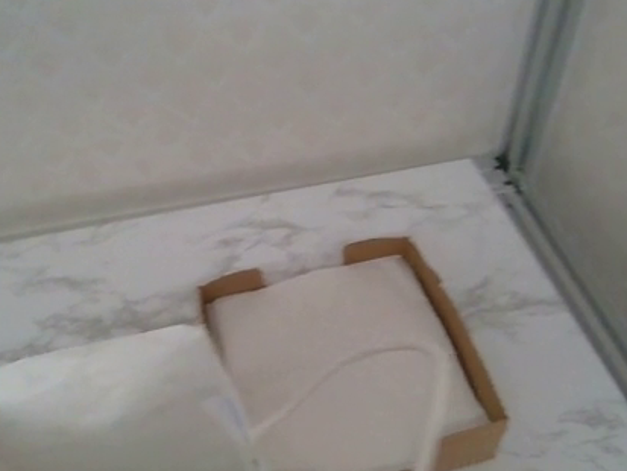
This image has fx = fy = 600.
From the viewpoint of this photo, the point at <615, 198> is 62cm away.
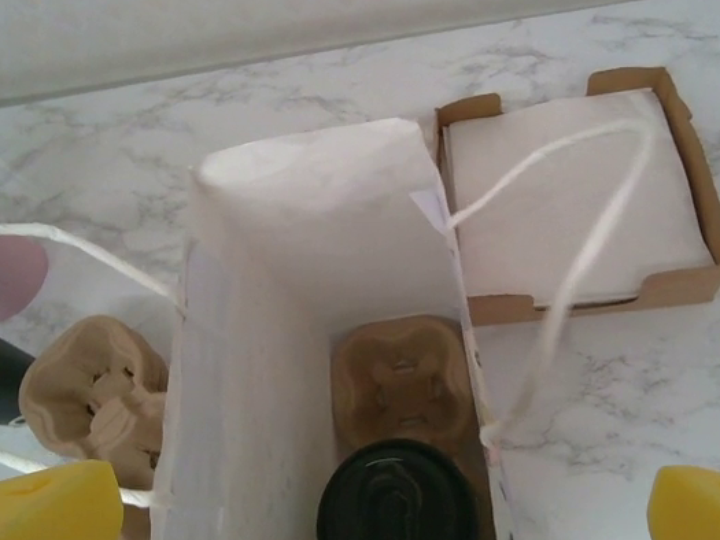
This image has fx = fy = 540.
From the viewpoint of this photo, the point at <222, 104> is 68cm away.
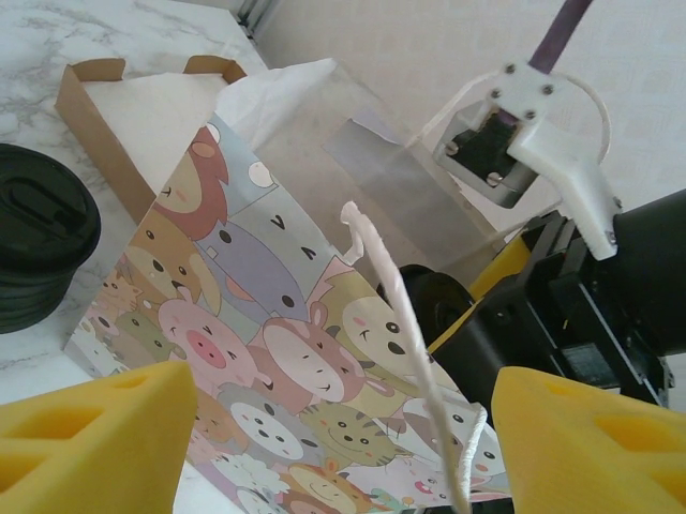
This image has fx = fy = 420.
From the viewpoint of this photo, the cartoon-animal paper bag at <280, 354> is 19cm away.
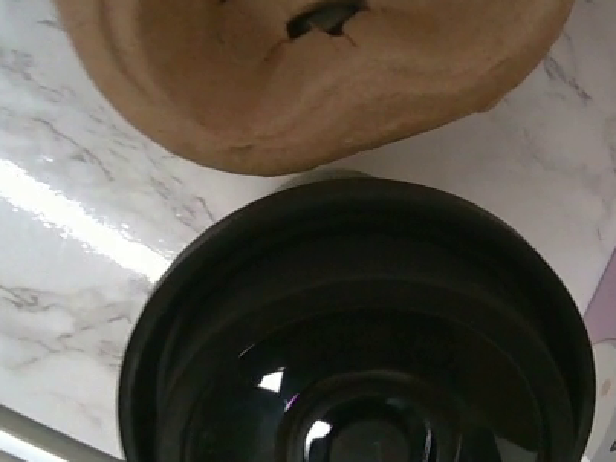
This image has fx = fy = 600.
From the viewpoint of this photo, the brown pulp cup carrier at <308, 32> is 16cm away.
